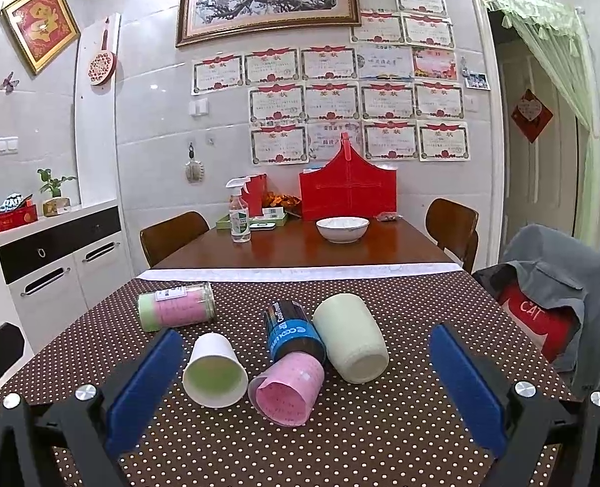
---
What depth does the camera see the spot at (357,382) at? 13.3 inches
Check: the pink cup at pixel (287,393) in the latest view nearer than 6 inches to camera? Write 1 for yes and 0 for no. 0
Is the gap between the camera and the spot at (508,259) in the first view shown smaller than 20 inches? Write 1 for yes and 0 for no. 0
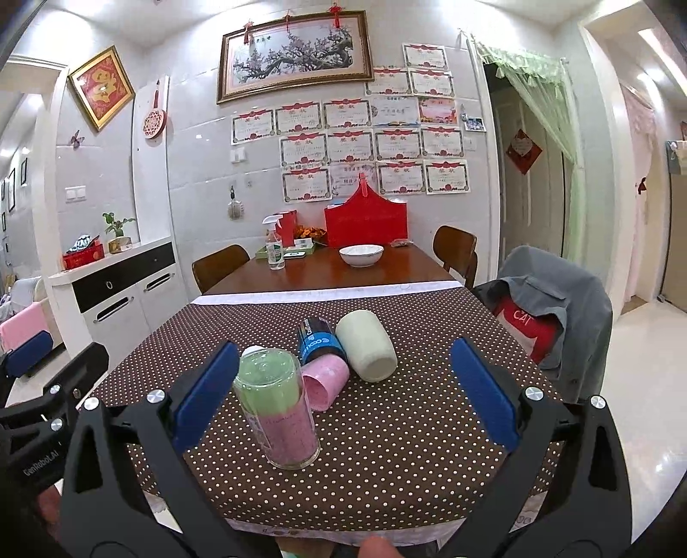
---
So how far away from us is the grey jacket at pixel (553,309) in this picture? 20.2 inches
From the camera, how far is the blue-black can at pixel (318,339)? 15.5 inches
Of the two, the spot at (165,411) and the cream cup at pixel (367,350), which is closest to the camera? The spot at (165,411)
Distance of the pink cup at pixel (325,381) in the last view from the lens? 12.4 inches
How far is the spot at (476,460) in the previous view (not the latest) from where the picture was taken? 7.9 inches
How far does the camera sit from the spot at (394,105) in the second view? 52.4 inches
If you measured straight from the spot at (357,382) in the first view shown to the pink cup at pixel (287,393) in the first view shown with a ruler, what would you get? 3.6 inches
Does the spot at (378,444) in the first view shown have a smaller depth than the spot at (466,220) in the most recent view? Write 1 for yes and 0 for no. 1
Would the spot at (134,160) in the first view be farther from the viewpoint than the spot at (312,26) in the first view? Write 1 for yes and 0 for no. 1
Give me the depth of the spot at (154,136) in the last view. 51.5 inches
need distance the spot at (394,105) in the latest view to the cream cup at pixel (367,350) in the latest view 57.3 inches
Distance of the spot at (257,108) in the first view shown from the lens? 55.4 inches
